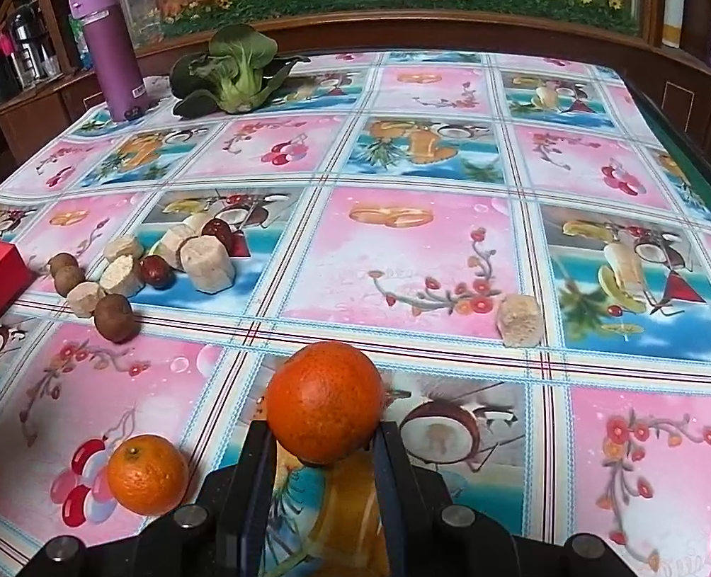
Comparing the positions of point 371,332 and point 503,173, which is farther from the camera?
point 503,173

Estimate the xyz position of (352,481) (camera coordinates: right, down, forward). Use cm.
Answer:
(0.0, 7.3, 15.5)

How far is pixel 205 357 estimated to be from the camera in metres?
0.205

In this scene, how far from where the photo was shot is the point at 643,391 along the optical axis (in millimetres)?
170

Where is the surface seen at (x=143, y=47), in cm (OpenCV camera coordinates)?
(-71.9, -86.6, 122.9)

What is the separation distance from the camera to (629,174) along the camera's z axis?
12.46 inches

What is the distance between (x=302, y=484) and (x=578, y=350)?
0.468 ft

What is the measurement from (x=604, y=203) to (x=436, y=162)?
0.443 feet

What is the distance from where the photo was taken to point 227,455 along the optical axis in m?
0.165

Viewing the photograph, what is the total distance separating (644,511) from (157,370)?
23.3 centimetres

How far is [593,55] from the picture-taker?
103.3 cm

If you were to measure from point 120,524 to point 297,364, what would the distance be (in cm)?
11.3

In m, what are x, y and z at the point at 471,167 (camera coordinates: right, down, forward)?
(0.091, -0.095, 0.324)

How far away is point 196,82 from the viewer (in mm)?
428

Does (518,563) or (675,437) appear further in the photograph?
(675,437)

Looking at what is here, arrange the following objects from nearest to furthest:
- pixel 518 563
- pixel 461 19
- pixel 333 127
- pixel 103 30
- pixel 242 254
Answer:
pixel 518 563 < pixel 242 254 < pixel 333 127 < pixel 103 30 < pixel 461 19

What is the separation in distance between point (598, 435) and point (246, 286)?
196 mm

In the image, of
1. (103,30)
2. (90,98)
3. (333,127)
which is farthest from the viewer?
(90,98)

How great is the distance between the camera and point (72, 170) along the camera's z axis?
1.382 feet

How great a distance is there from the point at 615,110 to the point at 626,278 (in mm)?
313

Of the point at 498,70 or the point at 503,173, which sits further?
the point at 498,70

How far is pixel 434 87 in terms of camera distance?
46.4 cm

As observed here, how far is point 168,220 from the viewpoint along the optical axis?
0.996ft
